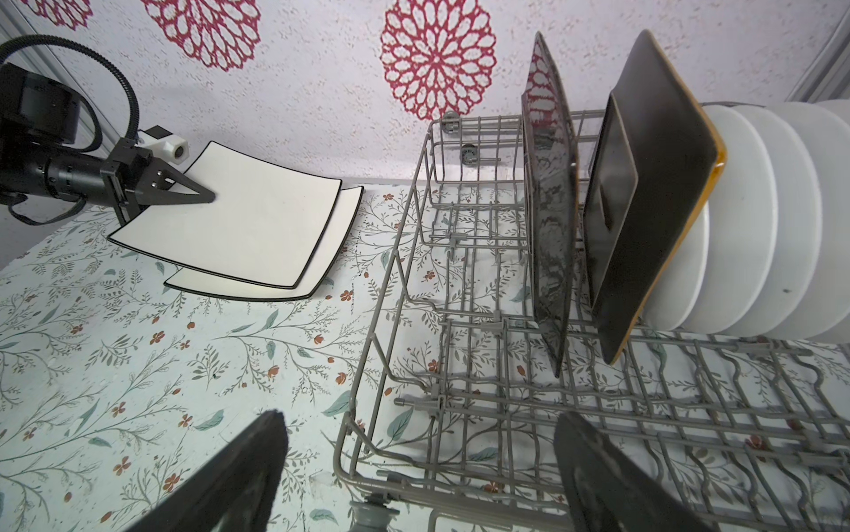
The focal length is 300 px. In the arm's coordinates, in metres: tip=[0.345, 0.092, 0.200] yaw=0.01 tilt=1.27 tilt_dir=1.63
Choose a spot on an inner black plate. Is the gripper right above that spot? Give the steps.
Inner black plate: pixel (547, 264)
Going straight down, the gripper lands at: (452, 518)
Error right in the picture ≈ 0.077 m
Error up in the picture ≈ 0.100 m
Picture right, in the arm's axes = (cos(yaw), sin(yaw)) = (cos(0.01), sin(0.01)) = (1.000, 0.010)
Picture up, in the arm's axes = (-sin(yaw), cos(yaw)) = (-0.010, 1.000)
Move = error right × picture right + error up × picture up = 0.077 × (1.000, 0.010) + 0.100 × (-0.010, 1.000) = (0.076, 0.101) m
New position = tip + move = (0.345, 0.092) + (0.076, 0.101) = (0.421, 0.193) m
Distance to move = √(0.076² + 0.101²) = 0.126 m
Lined up (within 0.02 m)? 0.126 ≥ 0.02, so no
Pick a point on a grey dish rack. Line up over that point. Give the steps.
Grey dish rack: pixel (724, 412)
Going straight down, the gripper lands at: (452, 518)
Error right in the picture ≈ 0.232 m
Error up in the picture ≈ 0.059 m
Picture right, in the arm's axes = (cos(yaw), sin(yaw)) = (cos(0.01), sin(0.01)) = (1.000, 0.010)
Picture up, in the arm's axes = (-sin(yaw), cos(yaw)) = (-0.010, 1.000)
Move = error right × picture right + error up × picture up = 0.232 × (1.000, 0.010) + 0.059 × (-0.010, 1.000) = (0.231, 0.061) m
New position = tip + move = (0.345, 0.092) + (0.231, 0.061) = (0.576, 0.153) m
Distance to move = √(0.231² + 0.061²) = 0.239 m
Lined up to begin with (within 0.02 m)? 0.239 ≥ 0.02, so no
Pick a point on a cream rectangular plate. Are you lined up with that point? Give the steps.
Cream rectangular plate: pixel (249, 237)
Going straight down, the gripper lands at: (452, 518)
Error right in the picture ≈ -0.253 m
Error up in the picture ≈ 0.282 m
Picture right, in the arm's axes = (cos(yaw), sin(yaw)) = (cos(0.01), sin(0.01)) = (1.000, 0.010)
Picture up, in the arm's axes = (-sin(yaw), cos(yaw)) = (-0.010, 1.000)
Move = error right × picture right + error up × picture up = -0.253 × (1.000, 0.010) + 0.282 × (-0.010, 1.000) = (-0.256, 0.279) m
New position = tip + move = (0.345, 0.092) + (-0.256, 0.279) = (0.089, 0.371) m
Distance to move = √((-0.256)² + 0.279²) = 0.379 m
Lined up (within 0.02 m)? 0.379 ≥ 0.02, so no
